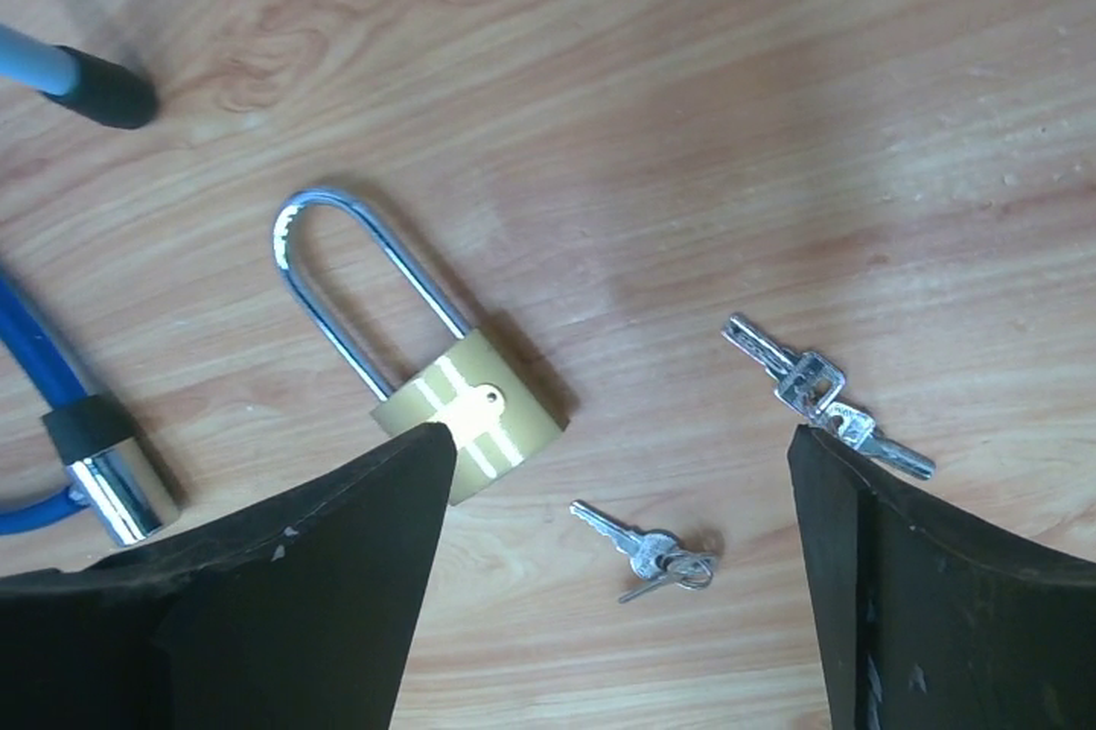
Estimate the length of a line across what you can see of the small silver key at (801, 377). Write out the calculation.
True size: about 8.1 cm
Endpoints: (728, 319), (927, 478)
Size in pixels = sqrt((927 - 728)^2 + (478 - 319)^2) = 255 px
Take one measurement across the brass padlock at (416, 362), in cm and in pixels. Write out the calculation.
True size: about 11.3 cm
Endpoints: (283, 207), (509, 470)
Size in pixels = sqrt((509 - 283)^2 + (470 - 207)^2) = 347 px
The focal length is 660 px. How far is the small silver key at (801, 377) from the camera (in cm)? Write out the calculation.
Depth = focal length * true size / size in pixels = 660 * 8.1 / 255 = 21.0 cm
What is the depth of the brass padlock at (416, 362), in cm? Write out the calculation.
Depth = focal length * true size / size in pixels = 660 * 11.3 / 347 = 21.5 cm
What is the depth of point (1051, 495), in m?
0.203
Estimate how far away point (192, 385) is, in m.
0.256
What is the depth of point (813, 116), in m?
0.178
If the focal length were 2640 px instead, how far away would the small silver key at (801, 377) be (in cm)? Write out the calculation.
Depth = focal length * true size / size in pixels = 2640 * 8.1 / 255 = 83.9 cm
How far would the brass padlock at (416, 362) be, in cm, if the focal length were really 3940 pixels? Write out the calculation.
Depth = focal length * true size / size in pixels = 3940 * 11.3 / 347 = 128.3 cm
